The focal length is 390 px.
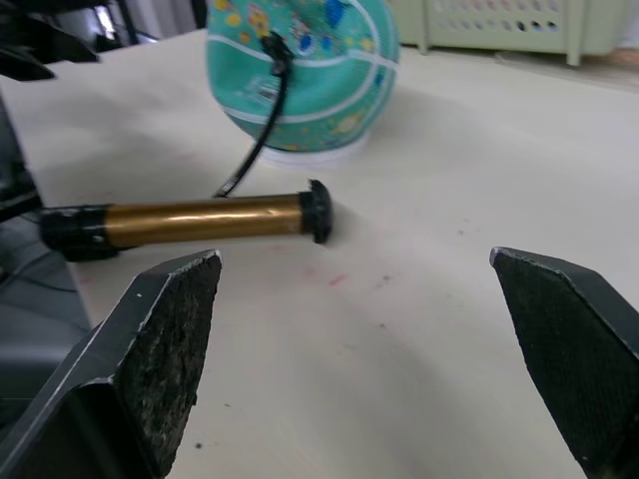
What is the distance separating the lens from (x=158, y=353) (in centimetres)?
6.5

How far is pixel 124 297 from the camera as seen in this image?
6.9 cm

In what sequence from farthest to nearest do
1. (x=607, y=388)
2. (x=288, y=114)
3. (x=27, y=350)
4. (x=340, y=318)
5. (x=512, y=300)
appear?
(x=27, y=350) > (x=288, y=114) > (x=340, y=318) > (x=512, y=300) > (x=607, y=388)

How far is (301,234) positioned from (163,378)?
0.215 metres

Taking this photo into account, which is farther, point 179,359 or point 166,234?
point 166,234

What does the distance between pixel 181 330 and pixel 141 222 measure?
0.212 m

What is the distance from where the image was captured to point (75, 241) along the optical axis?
10.31 inches

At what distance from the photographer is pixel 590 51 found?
0.447m

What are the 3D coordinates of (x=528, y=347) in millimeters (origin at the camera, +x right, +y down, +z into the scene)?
(47, 25, 87)

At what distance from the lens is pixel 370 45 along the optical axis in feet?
0.938

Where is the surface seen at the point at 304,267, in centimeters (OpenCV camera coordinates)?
(-1.1, 2.1, 26.1)

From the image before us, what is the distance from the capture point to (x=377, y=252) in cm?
25.9

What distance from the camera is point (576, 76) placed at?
446 mm

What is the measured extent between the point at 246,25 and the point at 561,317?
1.104 feet

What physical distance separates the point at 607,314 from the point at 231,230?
232 mm

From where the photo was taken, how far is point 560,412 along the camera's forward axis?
0.075 meters

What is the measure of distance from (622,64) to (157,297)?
578 mm

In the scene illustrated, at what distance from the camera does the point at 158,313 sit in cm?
6.6

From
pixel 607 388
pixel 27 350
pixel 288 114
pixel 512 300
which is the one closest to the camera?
pixel 607 388

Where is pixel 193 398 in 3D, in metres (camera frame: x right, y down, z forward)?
(-0.026, 0.033, 0.079)

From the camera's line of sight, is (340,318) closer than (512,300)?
No

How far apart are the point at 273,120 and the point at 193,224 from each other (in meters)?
0.100

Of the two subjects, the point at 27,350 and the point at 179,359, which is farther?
the point at 27,350
